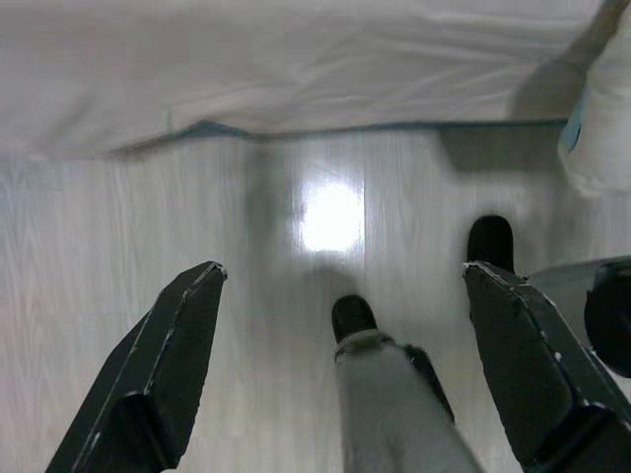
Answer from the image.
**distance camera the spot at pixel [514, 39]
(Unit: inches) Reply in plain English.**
The depth of the spot at pixel [514, 39] is 10.5 inches.

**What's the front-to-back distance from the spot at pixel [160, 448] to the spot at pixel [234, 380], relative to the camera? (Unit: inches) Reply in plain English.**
Along the optical axis, the spot at pixel [234, 380] lies beyond the spot at pixel [160, 448] by 22.5 inches.

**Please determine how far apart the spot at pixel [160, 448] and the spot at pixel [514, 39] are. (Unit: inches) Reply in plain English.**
Between the spot at pixel [160, 448] and the spot at pixel [514, 39], the distance is 12.0 inches.

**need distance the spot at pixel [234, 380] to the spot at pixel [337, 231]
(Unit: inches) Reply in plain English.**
The estimated distance from the spot at pixel [337, 231] to the spot at pixel [234, 380] is 11.5 inches.

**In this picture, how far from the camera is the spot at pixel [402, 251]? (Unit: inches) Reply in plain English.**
The z-distance from the camera to the spot at pixel [402, 251] is 25.3 inches.

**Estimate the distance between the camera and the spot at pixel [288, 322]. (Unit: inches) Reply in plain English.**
The spot at pixel [288, 322] lies at roughly 25.3 inches from the camera.

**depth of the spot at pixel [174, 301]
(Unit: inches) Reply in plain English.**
The z-distance from the camera to the spot at pixel [174, 301] is 3.3 inches.

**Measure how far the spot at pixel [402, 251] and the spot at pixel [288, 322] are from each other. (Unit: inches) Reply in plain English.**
The estimated distance from the spot at pixel [288, 322] to the spot at pixel [402, 251] is 8.5 inches.

